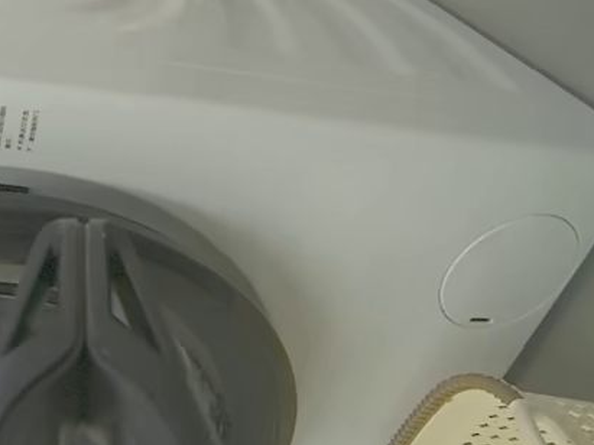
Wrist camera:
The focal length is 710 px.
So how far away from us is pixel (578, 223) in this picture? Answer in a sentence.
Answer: The camera is separated from pixel (578, 223) by 586 mm.
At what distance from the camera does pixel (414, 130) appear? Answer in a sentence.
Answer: From the viewpoint of this photo, pixel (414, 130) is 488 mm away.
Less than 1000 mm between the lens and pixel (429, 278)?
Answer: Yes.
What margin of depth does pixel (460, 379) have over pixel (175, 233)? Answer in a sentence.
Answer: The extra depth of pixel (460, 379) over pixel (175, 233) is 107 mm.
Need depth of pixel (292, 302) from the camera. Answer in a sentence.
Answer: The distance from the camera to pixel (292, 302) is 548 mm.
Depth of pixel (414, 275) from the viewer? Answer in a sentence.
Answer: From where the picture was taken, pixel (414, 275) is about 567 mm away.
